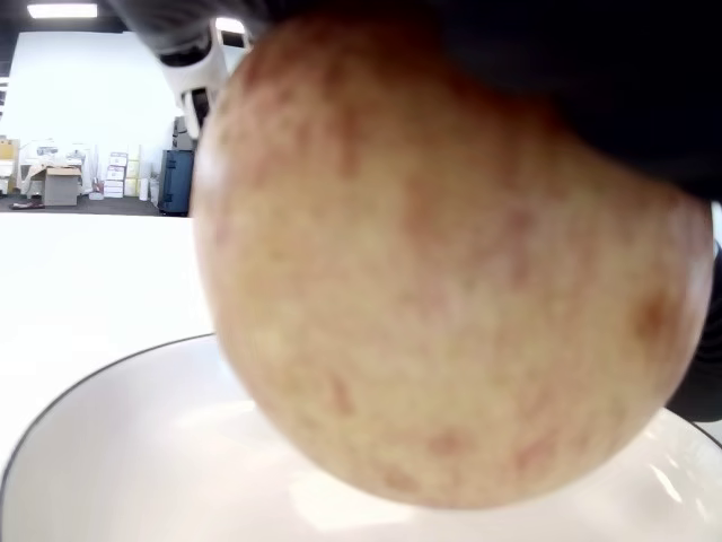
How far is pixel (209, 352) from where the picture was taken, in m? 0.134 m.
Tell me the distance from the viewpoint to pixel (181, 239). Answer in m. 0.497 m.
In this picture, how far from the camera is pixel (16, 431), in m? 0.116 m.
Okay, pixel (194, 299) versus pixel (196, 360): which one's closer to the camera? Pixel (196, 360).
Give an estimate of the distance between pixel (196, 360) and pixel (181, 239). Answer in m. 0.403 m.
